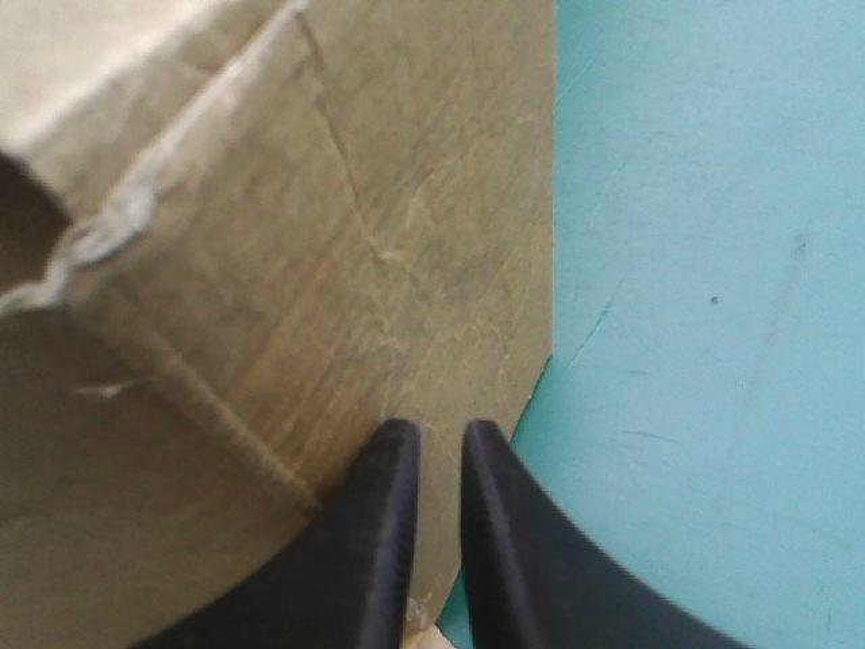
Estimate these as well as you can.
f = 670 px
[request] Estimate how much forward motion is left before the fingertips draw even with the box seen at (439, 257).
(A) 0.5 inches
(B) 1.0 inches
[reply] A
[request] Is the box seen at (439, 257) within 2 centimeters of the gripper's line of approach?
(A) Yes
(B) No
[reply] B
